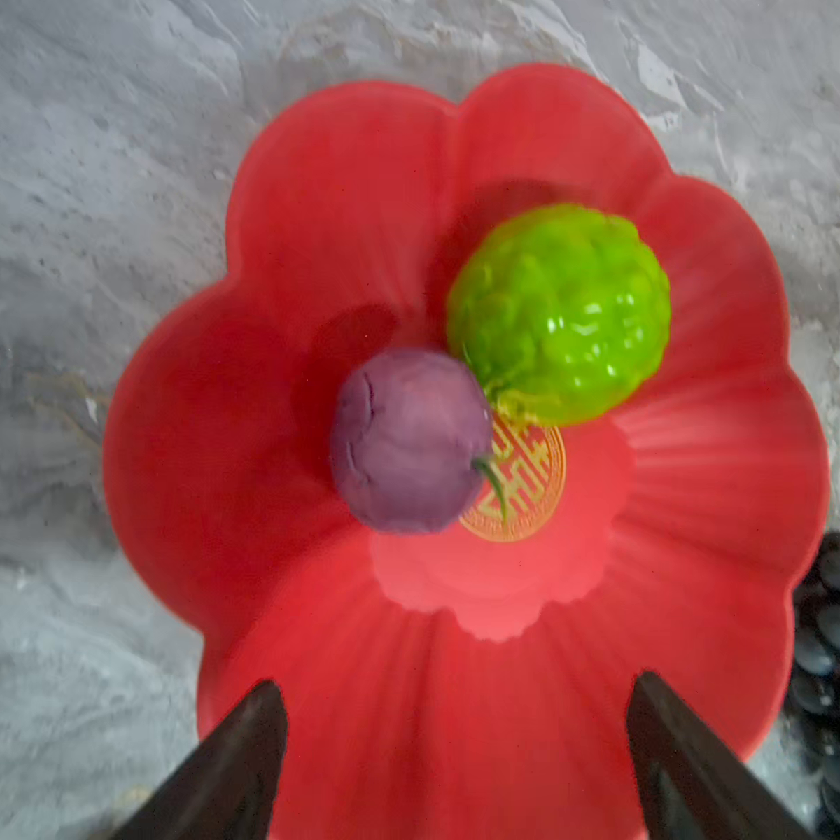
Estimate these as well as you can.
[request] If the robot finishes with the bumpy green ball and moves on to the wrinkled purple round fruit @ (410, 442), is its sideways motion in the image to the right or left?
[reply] left
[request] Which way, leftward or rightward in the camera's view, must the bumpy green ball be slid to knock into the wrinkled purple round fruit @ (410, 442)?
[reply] leftward
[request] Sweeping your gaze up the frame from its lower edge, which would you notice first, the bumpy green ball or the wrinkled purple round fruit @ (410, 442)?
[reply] the wrinkled purple round fruit
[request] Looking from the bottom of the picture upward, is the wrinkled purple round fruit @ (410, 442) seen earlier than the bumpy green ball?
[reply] yes
